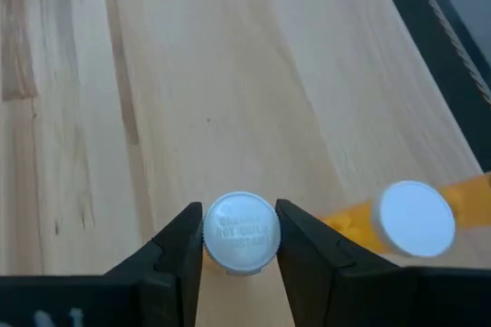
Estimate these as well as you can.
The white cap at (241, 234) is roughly 1 inch across.
